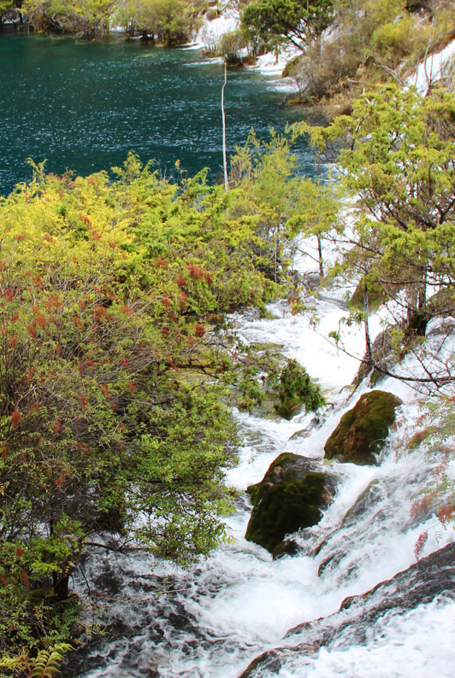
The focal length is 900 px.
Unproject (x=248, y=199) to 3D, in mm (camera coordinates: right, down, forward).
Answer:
(477, -3303, 21219)

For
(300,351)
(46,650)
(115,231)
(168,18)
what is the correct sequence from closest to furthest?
1. (46,650)
2. (115,231)
3. (300,351)
4. (168,18)

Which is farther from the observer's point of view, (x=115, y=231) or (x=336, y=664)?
(x=115, y=231)

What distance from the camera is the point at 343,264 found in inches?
595

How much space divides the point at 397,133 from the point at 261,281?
5084 millimetres

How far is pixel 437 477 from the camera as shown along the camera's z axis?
11997 millimetres

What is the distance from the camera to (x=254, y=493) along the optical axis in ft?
46.4

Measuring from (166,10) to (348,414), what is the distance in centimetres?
4107

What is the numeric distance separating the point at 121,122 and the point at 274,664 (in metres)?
27.0

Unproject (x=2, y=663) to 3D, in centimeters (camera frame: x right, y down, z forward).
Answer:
(-202, 291, 812)

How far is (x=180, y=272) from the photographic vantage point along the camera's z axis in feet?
46.7

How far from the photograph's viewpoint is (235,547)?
43.4 feet

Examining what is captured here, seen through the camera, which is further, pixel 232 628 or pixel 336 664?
pixel 232 628

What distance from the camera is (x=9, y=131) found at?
33.9 m

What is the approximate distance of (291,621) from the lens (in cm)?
1169

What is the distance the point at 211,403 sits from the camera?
479 inches

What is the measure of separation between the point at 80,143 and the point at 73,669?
78.2 ft

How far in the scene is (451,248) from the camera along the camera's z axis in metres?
12.5

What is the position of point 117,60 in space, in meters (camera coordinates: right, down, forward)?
(-5.77, -14.76, 46.34)

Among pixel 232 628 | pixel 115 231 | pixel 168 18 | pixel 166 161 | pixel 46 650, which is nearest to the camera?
pixel 46 650

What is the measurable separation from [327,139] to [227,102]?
21385 millimetres

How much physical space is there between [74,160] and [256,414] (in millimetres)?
16354
